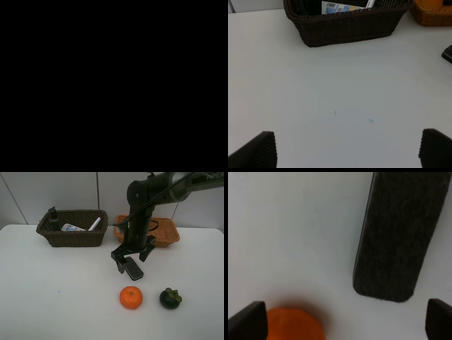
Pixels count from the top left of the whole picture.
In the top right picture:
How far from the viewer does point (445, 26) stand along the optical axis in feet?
1.803

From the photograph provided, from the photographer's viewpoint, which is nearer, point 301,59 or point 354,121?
point 354,121

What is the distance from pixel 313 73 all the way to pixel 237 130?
0.201 m

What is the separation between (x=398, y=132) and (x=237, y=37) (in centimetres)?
49.6

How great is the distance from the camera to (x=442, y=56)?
1.560 feet

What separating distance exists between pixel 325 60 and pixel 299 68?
0.072 metres

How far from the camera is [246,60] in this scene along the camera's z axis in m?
0.455

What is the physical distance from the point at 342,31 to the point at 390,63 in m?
0.153

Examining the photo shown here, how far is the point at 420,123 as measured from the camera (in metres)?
0.363

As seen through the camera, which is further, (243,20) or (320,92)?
(243,20)

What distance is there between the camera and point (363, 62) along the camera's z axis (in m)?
0.457

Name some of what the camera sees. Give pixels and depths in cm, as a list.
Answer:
- eraser [448,54]: 46.4 cm
- dark basket [346,30]: 46.1 cm

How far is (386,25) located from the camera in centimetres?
48.1

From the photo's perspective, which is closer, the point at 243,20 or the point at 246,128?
the point at 246,128

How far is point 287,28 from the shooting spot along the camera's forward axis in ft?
1.744

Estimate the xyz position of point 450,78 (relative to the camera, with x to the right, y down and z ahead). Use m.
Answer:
(0.274, 0.005, 0.432)

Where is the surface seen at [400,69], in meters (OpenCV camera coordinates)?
(0.156, -0.017, 0.445)

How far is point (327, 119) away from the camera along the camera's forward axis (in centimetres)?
36.3
